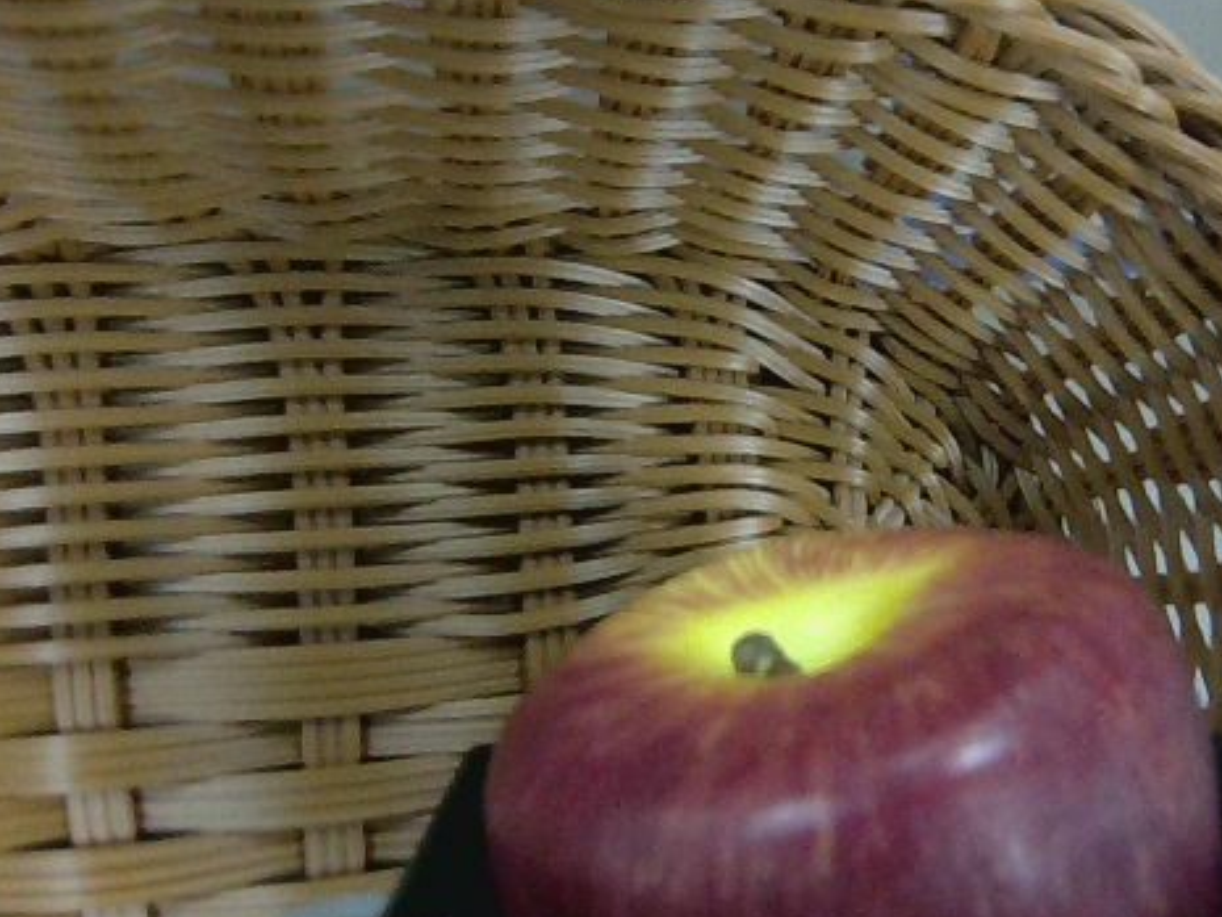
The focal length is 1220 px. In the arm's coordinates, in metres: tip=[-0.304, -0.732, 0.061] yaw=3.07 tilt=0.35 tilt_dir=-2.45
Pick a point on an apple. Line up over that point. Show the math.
Apple: at (865, 750)
Where the gripper would land: (841, 781)
Gap right in the image ≈ -0.011 m
Gap up in the image ≈ 0.013 m
Image right, in the arm's axes = (cos(yaw), sin(yaw)) = (cos(3.07), sin(3.07)) = (-0.997, 0.072)
Image up, in the arm's axes = (-sin(yaw), cos(yaw)) = (-0.072, -0.997)
Move = gap right × image right + gap up × image up = -0.011 × (-0.997, 0.072) + 0.013 × (-0.072, -0.997) = (0.010, -0.014) m
Goal = tip + move = (-0.304, -0.732) + (0.010, -0.014) = (-0.294, -0.746) m
Distance to move = √(0.010² + (-0.014)²) = 0.017 m
Lined up to begin with (within 0.02 m)? 0.017 < 0.02, so yes
